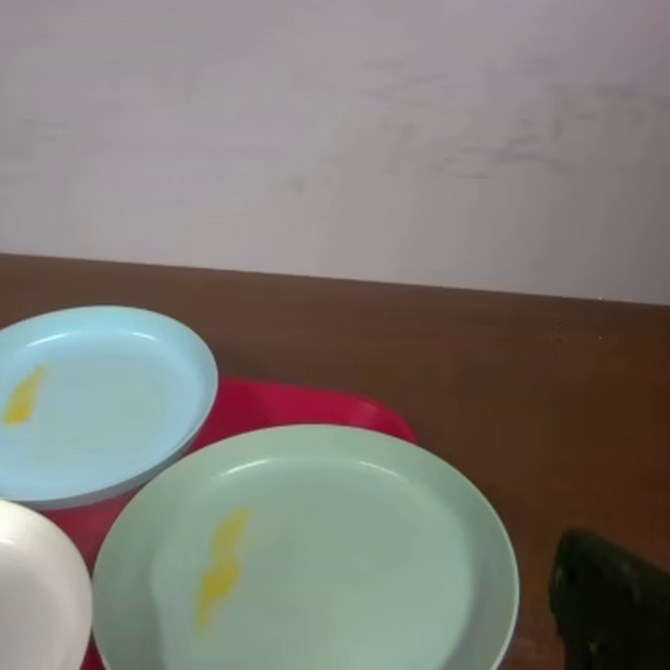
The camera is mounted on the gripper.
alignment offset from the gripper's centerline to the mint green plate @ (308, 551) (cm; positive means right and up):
(2.3, -15.1)
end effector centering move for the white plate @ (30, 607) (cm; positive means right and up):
(-10.5, -15.7)
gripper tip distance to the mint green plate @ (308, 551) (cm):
21.8
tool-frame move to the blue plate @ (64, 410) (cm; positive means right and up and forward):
(-13.1, -14.2, 27.1)
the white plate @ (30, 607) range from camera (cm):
27.4
